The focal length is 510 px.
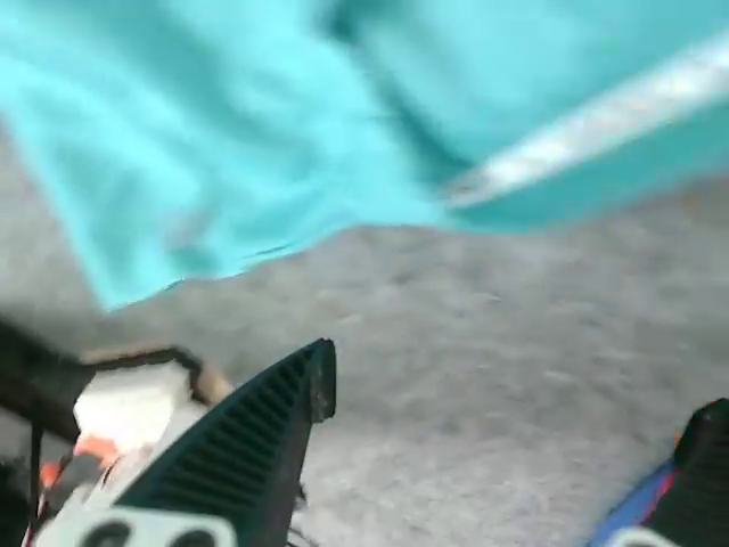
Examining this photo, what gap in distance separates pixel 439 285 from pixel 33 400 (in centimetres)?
22.8

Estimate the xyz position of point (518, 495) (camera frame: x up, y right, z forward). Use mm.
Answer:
(-111, 72, 258)

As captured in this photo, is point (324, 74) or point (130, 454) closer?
point (324, 74)

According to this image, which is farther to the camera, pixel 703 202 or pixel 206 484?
pixel 703 202

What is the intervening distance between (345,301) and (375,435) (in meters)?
0.084

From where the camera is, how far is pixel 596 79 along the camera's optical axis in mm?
136

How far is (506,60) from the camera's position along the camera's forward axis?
0.137 metres

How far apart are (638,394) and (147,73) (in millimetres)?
209

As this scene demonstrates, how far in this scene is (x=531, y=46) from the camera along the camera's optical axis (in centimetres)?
13.4

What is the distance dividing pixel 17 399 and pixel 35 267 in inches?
3.84

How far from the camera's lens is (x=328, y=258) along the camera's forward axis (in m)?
0.187

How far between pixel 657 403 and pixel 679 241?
7.8 cm

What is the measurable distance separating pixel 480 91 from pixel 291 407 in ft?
0.323

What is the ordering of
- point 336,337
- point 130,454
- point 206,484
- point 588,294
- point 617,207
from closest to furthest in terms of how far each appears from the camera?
1. point 206,484
2. point 617,207
3. point 588,294
4. point 336,337
5. point 130,454

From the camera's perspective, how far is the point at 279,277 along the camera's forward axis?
0.196 metres

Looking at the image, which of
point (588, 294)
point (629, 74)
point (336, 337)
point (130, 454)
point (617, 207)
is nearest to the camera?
point (629, 74)

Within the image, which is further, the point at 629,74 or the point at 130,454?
the point at 130,454

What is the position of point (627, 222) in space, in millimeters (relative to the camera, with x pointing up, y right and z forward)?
(16, 78, 159)

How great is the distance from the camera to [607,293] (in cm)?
17.6

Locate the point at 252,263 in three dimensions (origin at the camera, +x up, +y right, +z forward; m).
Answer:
(0.004, -0.047, 0.194)

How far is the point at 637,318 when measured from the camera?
18.1 cm

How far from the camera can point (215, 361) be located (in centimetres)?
23.2

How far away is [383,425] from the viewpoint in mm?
241
